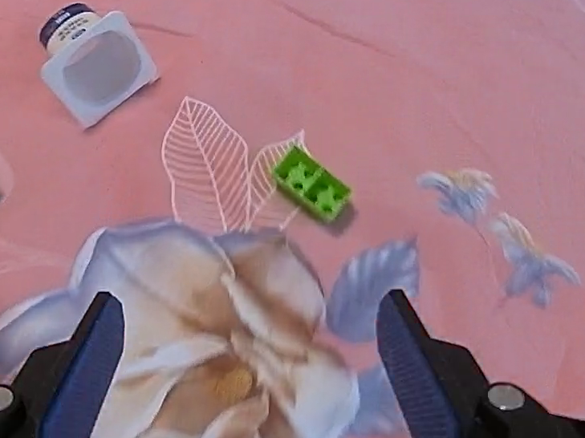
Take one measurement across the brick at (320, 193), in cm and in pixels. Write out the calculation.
Physical span ≈ 4.5 cm
Edges: (281, 160), (342, 211)
Span in the image = sqrt((342 - 281)^2 + (211 - 160)^2) = 80 px
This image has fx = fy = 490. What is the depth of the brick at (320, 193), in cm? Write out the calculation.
Depth = focal length * physical span / span in the image = 490 * 4.5 / 80 = 27.6 cm
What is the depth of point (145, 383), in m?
0.230
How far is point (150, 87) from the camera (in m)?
0.328
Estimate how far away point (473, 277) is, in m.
0.281
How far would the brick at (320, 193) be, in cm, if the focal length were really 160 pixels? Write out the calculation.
Depth = focal length * physical span / span in the image = 160 * 4.5 / 80 = 9.0 cm
